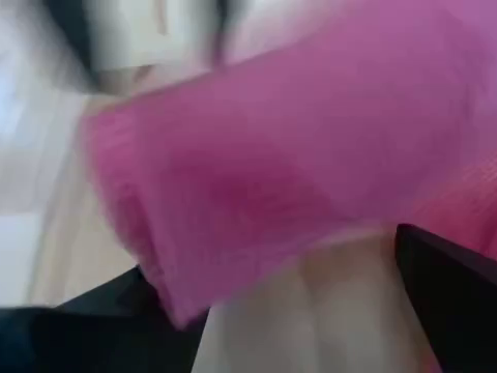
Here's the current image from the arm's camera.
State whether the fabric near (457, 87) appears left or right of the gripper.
Right
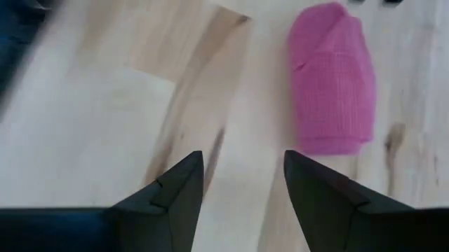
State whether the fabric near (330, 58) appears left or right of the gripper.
Right
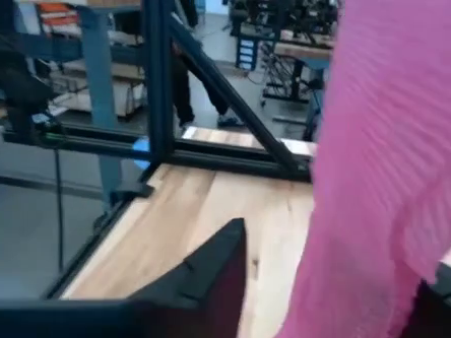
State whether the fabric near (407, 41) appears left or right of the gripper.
Right
